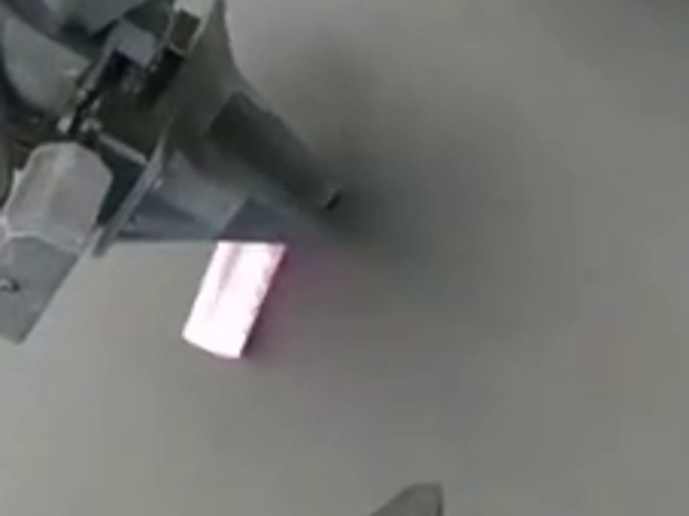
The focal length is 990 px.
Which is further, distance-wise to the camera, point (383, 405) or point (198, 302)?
point (198, 302)

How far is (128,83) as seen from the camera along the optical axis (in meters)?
0.34

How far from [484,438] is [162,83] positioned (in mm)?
161

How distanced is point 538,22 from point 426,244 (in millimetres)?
87

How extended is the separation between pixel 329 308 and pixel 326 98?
0.09 metres

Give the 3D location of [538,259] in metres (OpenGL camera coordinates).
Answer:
(0.064, -0.001, -0.317)

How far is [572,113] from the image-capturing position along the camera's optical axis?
1.074 feet

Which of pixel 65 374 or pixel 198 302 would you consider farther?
pixel 65 374

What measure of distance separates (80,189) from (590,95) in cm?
16.2

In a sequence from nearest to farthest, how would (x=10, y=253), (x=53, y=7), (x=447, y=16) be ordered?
(x=10, y=253), (x=53, y=7), (x=447, y=16)

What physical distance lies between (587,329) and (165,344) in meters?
0.19

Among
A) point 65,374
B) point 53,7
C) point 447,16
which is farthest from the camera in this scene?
point 65,374

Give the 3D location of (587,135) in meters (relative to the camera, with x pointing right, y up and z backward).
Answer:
(0.081, 0.040, -0.321)

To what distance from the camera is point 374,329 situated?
35.0cm

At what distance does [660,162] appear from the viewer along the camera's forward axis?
30.1 centimetres

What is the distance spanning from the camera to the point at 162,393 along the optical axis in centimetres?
40.6

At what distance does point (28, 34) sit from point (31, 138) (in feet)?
0.10

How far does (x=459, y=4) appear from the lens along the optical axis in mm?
373

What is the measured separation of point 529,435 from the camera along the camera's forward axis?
11.80 inches

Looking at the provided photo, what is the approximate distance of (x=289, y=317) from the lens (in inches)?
14.82

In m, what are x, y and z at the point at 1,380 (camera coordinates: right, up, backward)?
(-0.155, -0.058, -0.475)

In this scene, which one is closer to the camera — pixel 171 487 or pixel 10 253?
pixel 10 253

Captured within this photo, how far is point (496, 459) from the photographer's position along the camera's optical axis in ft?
1.00
